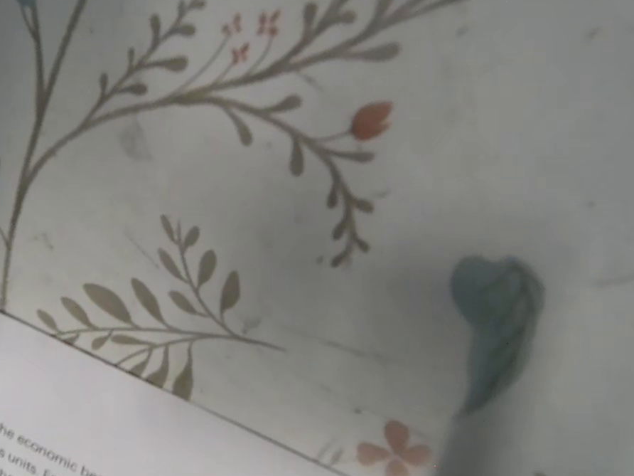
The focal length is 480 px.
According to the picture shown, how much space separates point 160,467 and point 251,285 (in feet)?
0.153

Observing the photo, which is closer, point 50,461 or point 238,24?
point 238,24

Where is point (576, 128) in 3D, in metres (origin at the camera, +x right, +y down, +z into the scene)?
(0.035, -0.014, 0.083)

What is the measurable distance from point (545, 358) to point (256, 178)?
5.5 centimetres

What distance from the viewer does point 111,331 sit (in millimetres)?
92

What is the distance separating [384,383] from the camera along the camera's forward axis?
0.093m

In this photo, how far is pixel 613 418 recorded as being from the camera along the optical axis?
9.3 cm

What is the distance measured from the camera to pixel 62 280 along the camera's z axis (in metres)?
0.089

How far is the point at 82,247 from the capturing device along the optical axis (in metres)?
0.088

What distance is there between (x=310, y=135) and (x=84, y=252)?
48 mm

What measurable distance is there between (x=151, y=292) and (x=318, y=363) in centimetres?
3.5

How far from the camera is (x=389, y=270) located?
8.8cm

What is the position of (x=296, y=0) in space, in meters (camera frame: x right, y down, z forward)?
(-0.004, -0.034, 0.078)

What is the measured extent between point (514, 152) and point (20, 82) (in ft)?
0.277

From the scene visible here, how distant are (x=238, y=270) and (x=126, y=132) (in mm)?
31

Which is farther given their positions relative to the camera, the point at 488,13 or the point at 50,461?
the point at 50,461

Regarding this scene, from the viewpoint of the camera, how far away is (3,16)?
3.07 inches

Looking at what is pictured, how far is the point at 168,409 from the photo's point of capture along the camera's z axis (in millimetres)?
96

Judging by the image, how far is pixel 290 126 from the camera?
0.083m

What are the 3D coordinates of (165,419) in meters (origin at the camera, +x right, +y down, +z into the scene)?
(-0.033, 0.037, 0.097)
